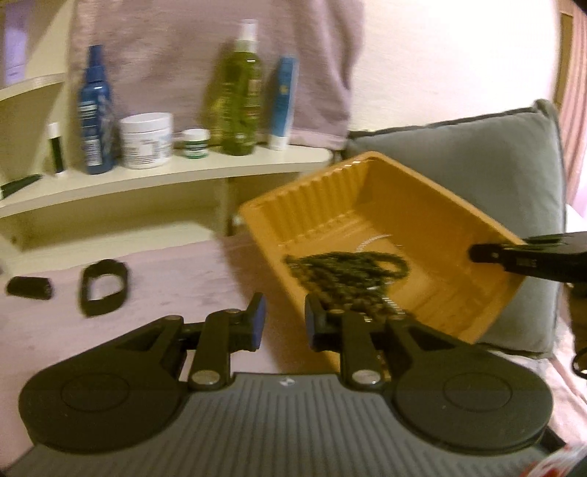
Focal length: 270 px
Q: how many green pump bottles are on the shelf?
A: there's one green bottle with a pump top.
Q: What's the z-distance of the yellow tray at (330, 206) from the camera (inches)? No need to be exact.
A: 14 inches or so.
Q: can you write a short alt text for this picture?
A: a gripper's view of a bed with a tilted container holding a dark bundle, next to a shelf of toiletries.
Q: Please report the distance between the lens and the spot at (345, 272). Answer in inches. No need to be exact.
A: Roughly 10 inches.
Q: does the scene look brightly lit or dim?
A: it's brightly lit, with the wall and bedding looking pale and well exposed.
